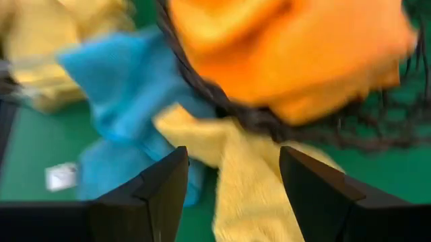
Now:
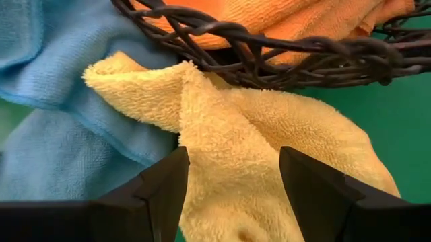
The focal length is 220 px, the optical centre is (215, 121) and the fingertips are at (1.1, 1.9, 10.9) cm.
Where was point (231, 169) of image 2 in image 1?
[253, 200]
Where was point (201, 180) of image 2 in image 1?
[233, 206]
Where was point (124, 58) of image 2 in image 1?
[183, 111]
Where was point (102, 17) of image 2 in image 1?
[167, 77]
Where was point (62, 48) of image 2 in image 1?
[142, 103]
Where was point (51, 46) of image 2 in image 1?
[134, 99]
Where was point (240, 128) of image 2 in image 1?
[262, 172]
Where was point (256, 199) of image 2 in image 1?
[267, 220]
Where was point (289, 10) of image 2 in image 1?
[303, 90]
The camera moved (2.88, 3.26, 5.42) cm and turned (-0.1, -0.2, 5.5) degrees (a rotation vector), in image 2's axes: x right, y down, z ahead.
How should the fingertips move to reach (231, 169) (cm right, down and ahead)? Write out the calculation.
In image 1: (253, 200)
Lens distortion: small
With the camera's turn undone = (253, 200) rotated by (0.1, 0.2, -5.5) degrees = (261, 196)
Shift in x = 261 - 231 = 30 px
Pixels from centre = 261 - 215 = 46 px
Depth = (focal length * move right - pixels from centre * move ahead) / shift = (220 * 2.88 - 46 * 5.42) / 30 = (633.6 - 249.32) / 30 = 384.28 / 30 = 12.8 cm
Right of the camera = (x - centre x) * depth / focal length = (231 - 215) * 12.8 / 220 = 0.9 cm
Down from the camera = (y - centre y) * depth / focal length = (169 - 121) * 12.8 / 220 = 2.8 cm
From the fingertips = (right, down, depth) - fingertips = (0.9, 2.8, 12.8) - (1.1, 1.9, 10.9) = (-0.2, 0.9, 1.9) cm
Is that point where the fingertips would close? maybe
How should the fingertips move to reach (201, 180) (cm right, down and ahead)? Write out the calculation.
In image 1: (233, 206)
Lens distortion: small
With the camera's turn undone = (233, 206) rotated by (0.1, 0.2, -5.5) degrees = (242, 203)
Shift in x = 242 - 201 = 41 px
Pixels from centre = 242 - 215 = 27 px
Depth = (focal length * move right - pixels from centre * move ahead) / shift = (220 * 2.88 - 27 * 5.42) / 41 = (633.6 - 146.34) / 41 = 487.26 / 41 = 11.9 cm
Right of the camera = (x - centre x) * depth / focal length = (201 - 215) * 11.9 / 220 = -0.8 cm
Down from the camera = (y - centre y) * depth / focal length = (180 - 121) * 11.9 / 220 = 3.2 cm
From the fingertips = (right, down, depth) - fingertips = (-0.8, 3.2, 11.9) - (1.1, 1.9, 10.9) = (-1.9, 1.3, 1.0) cm
Is that point where the fingertips would close? maybe
